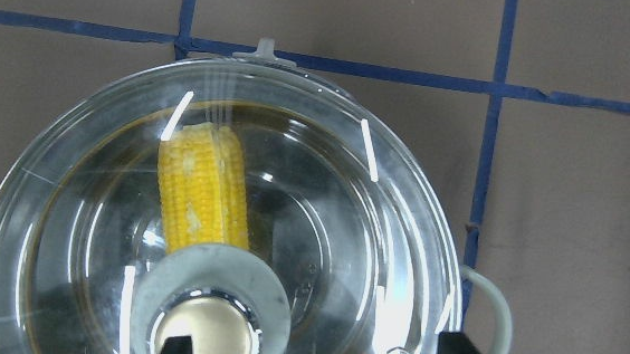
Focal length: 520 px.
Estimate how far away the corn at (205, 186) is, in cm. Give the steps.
Physical size ≈ 4.8 cm
Edge pixels: (160, 189), (244, 184)
Size in pixels = √((244 − 160)² + (189 − 184)²) = 84 px
Distance = focal length × physical size / size in pixels = 520 × 4.8 / 84 = 29.7 cm
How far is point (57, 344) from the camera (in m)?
0.29
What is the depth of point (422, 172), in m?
0.26
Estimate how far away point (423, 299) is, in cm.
27.3
